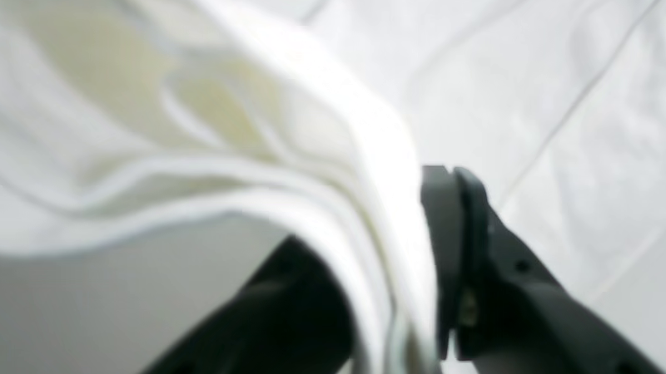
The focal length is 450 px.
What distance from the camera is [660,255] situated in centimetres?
21.5

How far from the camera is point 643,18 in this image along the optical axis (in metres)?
0.22

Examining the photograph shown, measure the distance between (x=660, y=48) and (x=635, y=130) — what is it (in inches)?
1.85

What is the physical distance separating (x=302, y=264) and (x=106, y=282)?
0.500 ft

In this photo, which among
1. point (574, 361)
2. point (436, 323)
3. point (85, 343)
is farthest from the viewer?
point (85, 343)

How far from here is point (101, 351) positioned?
0.674 ft

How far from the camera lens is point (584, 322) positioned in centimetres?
6.4

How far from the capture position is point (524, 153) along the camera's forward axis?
0.21m

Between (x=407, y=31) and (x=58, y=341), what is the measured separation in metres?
0.20

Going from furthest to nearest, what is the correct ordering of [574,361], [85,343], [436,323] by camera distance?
[85,343], [436,323], [574,361]

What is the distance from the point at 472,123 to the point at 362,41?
0.06 meters

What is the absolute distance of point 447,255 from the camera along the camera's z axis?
9.2cm

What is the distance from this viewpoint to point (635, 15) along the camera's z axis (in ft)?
0.72

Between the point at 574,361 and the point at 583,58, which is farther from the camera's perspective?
the point at 583,58

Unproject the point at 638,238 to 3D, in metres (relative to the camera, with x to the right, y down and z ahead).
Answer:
(0.161, 0.026, 0.214)

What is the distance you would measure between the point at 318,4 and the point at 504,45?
0.09 metres

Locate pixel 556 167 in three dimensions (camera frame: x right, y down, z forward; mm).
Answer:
(112, -10, 213)

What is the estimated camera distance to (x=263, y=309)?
7.6 centimetres

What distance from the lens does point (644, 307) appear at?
21.2 cm

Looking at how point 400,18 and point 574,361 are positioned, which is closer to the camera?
point 574,361

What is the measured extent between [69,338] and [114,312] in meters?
0.02

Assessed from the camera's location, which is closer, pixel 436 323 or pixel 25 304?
pixel 436 323

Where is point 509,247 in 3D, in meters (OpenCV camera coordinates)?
(0.037, 0.012, 0.088)
